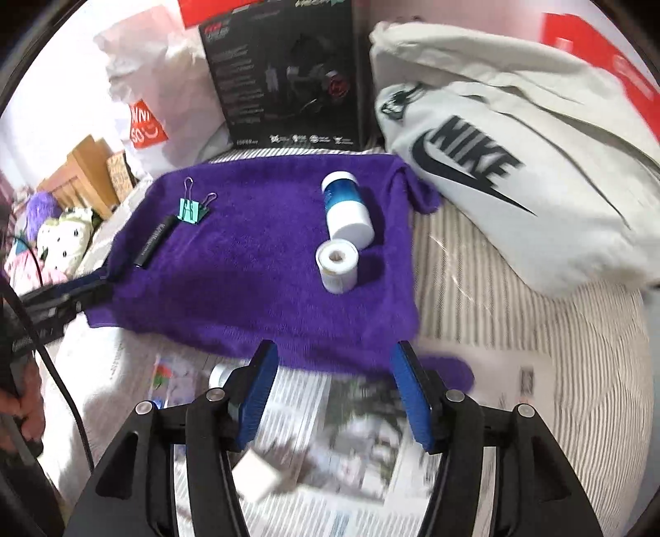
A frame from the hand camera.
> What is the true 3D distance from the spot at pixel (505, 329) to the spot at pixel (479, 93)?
21.2 cm
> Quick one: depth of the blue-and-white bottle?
19.7 cm
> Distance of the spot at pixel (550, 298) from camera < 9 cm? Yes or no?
No
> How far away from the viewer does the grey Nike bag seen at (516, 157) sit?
14.1 cm
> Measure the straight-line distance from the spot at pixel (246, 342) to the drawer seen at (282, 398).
I can't find the drawer in this picture.
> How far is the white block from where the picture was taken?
11.2 cm
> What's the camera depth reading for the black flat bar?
24.0 cm
